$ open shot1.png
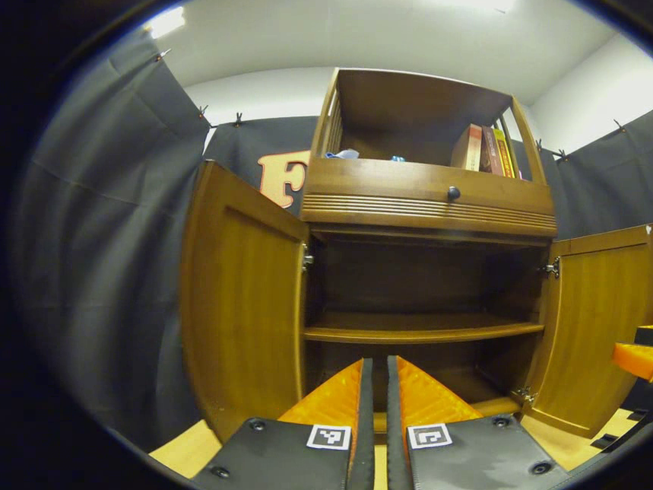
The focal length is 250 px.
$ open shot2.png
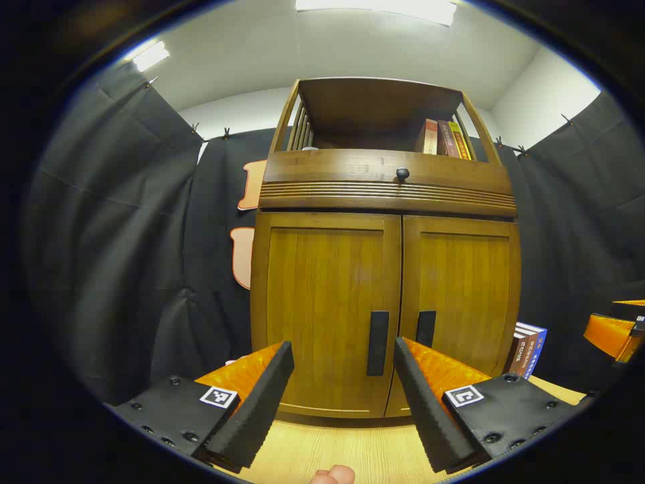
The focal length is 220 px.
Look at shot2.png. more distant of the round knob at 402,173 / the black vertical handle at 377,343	round knob
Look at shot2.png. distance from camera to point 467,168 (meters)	0.37
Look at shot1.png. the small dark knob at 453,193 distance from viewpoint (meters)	0.40
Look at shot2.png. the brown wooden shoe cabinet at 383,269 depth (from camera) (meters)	0.37
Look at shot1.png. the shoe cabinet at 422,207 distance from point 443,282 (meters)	0.43
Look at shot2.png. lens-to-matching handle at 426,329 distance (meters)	0.33
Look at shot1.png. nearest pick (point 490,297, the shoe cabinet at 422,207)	shoe cabinet at 422,207
